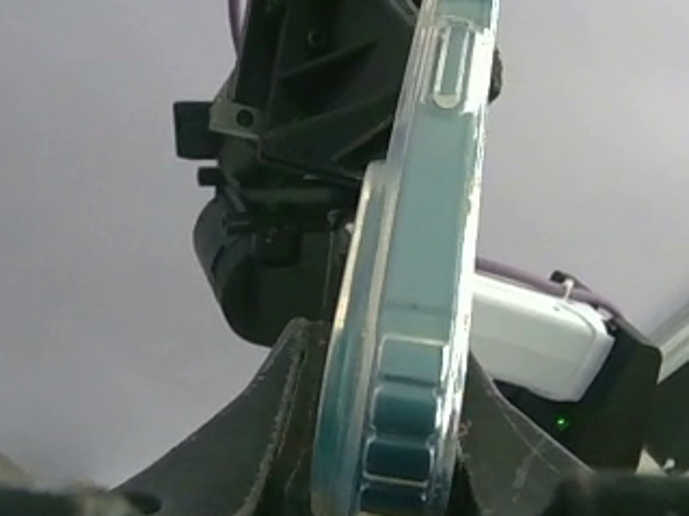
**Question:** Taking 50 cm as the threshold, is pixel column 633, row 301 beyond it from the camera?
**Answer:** Yes

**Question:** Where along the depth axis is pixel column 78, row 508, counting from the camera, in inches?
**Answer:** 1.4 in or so.

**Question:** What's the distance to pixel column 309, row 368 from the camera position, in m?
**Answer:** About 0.119 m.

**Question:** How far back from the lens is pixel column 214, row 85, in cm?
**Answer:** 72.8 cm from the camera.

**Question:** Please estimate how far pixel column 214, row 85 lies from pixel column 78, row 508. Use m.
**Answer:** 0.719 m or so.

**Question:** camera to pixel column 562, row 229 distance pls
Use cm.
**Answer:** The camera is 84.2 cm from pixel column 562, row 229.

